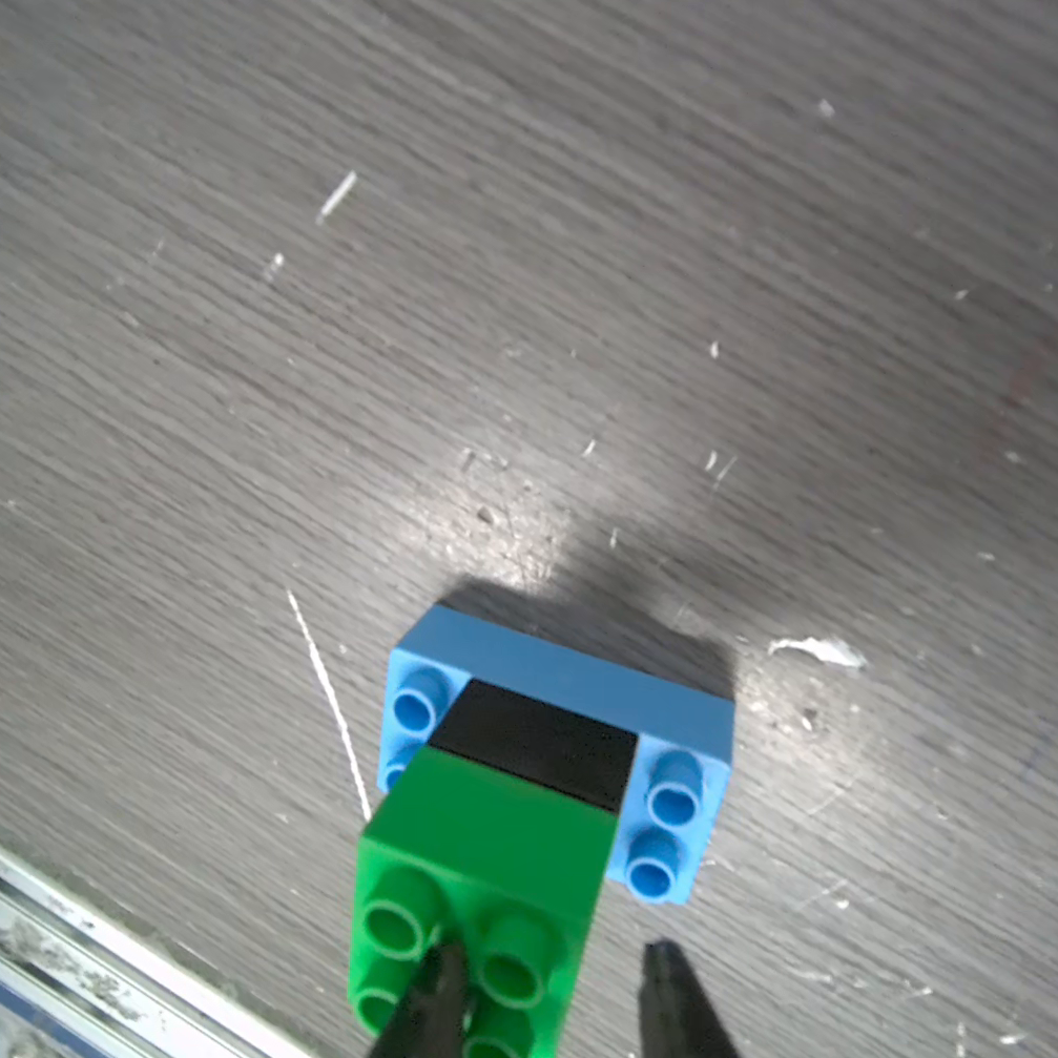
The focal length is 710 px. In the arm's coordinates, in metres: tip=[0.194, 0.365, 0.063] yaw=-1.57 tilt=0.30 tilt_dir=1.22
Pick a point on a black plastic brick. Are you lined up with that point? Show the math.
Black plastic brick: at (538, 749)
Where the gripper would land: (573, 973)
Gap right in the image ≈ -0.012 m
Gap up in the image ≈ 0.018 m
Image right, in the arm's axes = (cos(yaw), sin(yaw)) = (cos(-1.57), sin(-1.57)) = (0.001, -1.000)
Image up, in the arm's axes = (-sin(yaw), cos(yaw)) = (1.000, 0.001)
Move = gap right × image right + gap up × image up = -0.012 × (0.001, -1.000) + 0.018 × (1.000, 0.001) = (0.018, 0.012) m
Goal = tip + move = (0.194, 0.365) + (0.018, 0.012) = (0.212, 0.377) m
Distance to move = √(0.018² + 0.012²) = 0.022 m
Lined up (within 0.02 m)? 0.022 ≥ 0.02, so no
